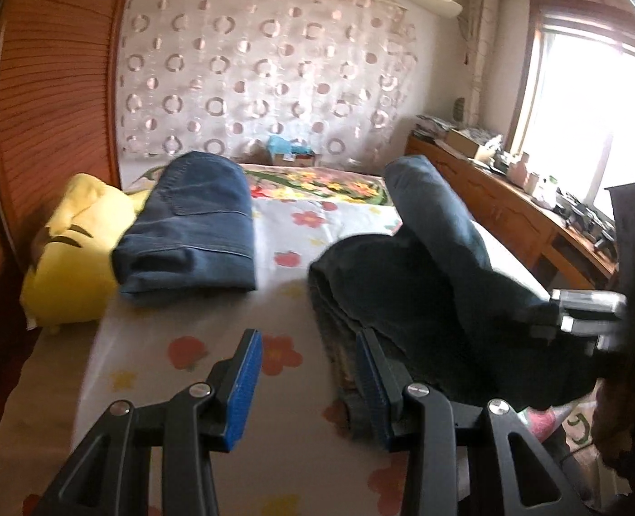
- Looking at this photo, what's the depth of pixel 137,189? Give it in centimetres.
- Estimated at 95.0 cm.
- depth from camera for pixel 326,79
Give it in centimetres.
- 175.7 cm from the camera.
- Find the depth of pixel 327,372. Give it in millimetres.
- Around 220 mm.
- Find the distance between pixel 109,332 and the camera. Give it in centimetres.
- The depth is 20.1 cm.
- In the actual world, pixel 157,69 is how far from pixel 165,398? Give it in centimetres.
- Estimated: 213.1 cm.
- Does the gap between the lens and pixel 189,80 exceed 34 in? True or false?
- true
